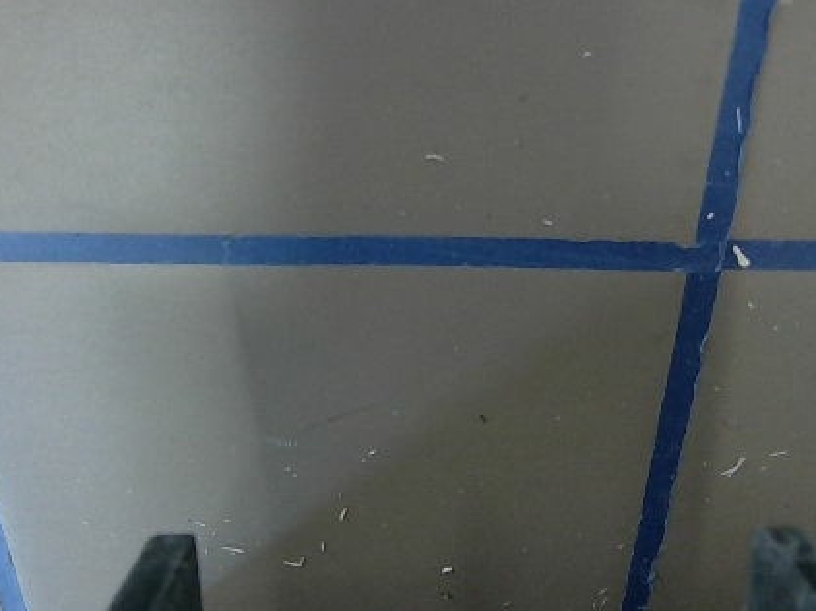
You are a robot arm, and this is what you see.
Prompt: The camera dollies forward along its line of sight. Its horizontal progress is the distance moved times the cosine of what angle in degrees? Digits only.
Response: 60

